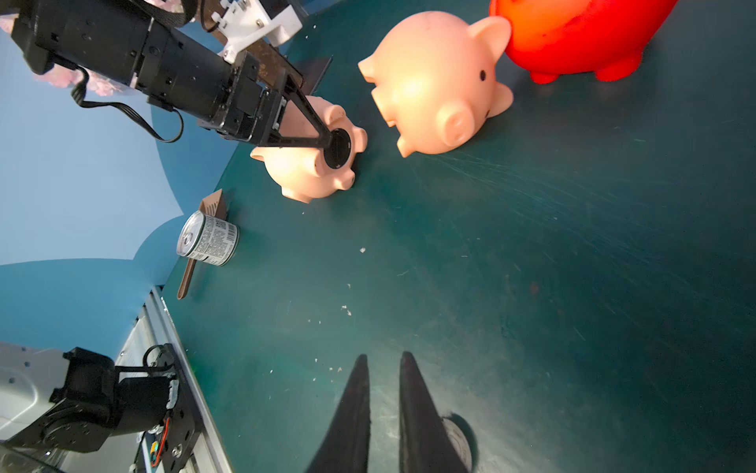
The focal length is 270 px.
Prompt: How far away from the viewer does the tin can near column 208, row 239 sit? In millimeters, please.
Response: 438mm

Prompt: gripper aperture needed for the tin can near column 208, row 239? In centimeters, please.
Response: 9.6cm

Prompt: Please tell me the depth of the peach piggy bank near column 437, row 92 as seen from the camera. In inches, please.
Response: 8.3in

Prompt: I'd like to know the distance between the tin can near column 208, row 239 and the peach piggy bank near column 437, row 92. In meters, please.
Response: 0.416m

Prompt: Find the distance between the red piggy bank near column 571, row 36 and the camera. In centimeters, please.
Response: 18.9cm

